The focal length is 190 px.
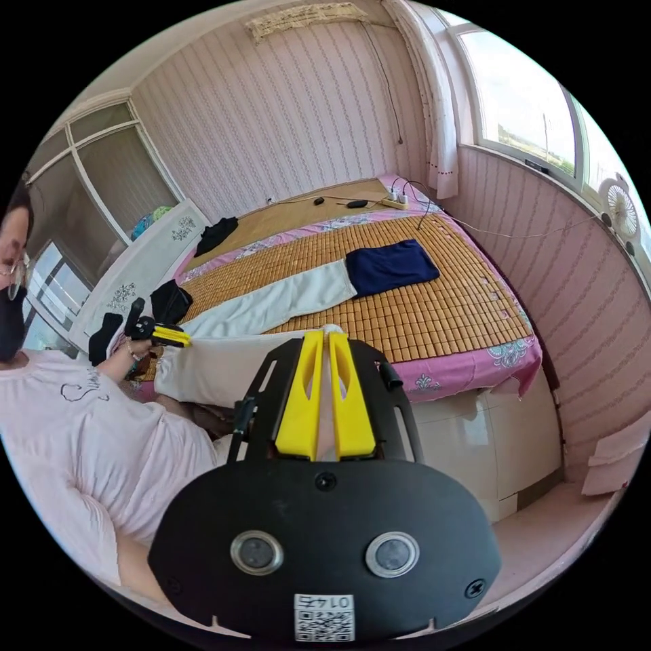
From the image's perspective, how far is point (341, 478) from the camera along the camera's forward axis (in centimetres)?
4.5

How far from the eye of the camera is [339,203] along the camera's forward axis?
1.152m

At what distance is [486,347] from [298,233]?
3.484 ft

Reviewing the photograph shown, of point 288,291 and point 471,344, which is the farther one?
point 288,291

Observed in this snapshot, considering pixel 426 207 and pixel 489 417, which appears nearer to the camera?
pixel 489 417

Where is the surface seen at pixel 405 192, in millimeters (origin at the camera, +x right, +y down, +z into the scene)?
(539, -954, 1037)

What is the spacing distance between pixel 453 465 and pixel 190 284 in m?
1.851

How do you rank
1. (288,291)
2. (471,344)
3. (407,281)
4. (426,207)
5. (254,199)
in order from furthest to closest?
1. (254,199)
2. (426,207)
3. (288,291)
4. (407,281)
5. (471,344)

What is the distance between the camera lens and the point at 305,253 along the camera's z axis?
0.870 meters

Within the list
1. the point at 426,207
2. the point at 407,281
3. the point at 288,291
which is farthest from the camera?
the point at 426,207

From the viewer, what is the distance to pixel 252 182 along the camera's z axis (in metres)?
1.449

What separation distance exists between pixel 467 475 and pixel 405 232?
1147mm

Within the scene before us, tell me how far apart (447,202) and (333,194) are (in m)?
1.140

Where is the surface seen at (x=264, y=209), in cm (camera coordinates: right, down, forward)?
(-61.5, -119.5, 158.6)

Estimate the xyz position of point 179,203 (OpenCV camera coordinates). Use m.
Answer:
(-1.569, -1.362, 1.363)

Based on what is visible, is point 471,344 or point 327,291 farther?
point 327,291

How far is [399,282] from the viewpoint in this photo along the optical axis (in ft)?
1.929

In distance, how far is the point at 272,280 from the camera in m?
0.815

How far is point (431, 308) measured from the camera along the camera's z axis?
0.518 meters

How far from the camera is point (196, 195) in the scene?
1458mm

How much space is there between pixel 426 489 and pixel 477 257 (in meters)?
0.845

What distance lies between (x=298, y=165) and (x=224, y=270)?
1.254 metres

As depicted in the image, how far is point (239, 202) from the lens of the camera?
160.6 centimetres
